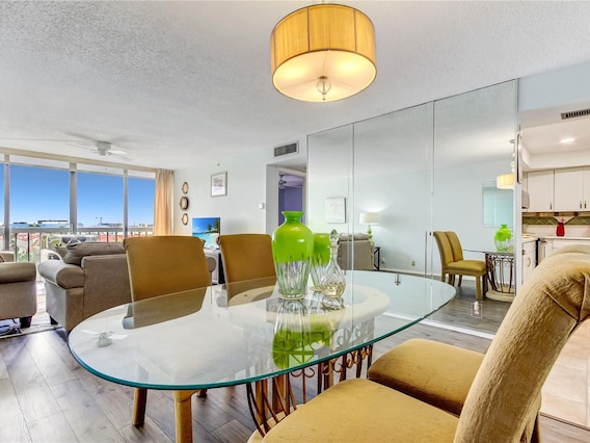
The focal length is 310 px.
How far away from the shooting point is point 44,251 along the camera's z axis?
5.43m

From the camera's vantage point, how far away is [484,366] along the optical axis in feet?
1.95

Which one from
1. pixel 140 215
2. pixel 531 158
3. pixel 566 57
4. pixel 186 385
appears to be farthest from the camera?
pixel 140 215

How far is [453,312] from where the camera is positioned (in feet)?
11.1

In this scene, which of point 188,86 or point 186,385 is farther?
point 188,86

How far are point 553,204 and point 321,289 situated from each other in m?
5.39

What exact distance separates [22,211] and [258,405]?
6.71 metres

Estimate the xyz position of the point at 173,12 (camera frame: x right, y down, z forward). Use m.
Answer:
(-0.74, -1.27, 1.90)

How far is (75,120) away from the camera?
12.6 feet

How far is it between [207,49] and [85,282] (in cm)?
225

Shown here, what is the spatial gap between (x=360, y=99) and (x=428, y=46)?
1057 millimetres

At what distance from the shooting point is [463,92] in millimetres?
3075

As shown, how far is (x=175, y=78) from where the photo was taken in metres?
2.77

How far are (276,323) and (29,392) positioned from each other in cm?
173

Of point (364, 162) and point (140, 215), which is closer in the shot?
point (364, 162)

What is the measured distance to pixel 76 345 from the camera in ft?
3.43

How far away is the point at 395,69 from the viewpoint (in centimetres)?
261

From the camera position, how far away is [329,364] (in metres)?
1.32

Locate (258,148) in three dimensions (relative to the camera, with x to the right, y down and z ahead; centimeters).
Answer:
(-64, -126, 537)

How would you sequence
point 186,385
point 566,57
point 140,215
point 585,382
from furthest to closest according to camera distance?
point 140,215, point 566,57, point 585,382, point 186,385

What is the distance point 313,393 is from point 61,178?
262 inches

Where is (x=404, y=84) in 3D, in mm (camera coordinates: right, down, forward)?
(1023, -1275, 2907)

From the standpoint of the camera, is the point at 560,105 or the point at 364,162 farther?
the point at 364,162
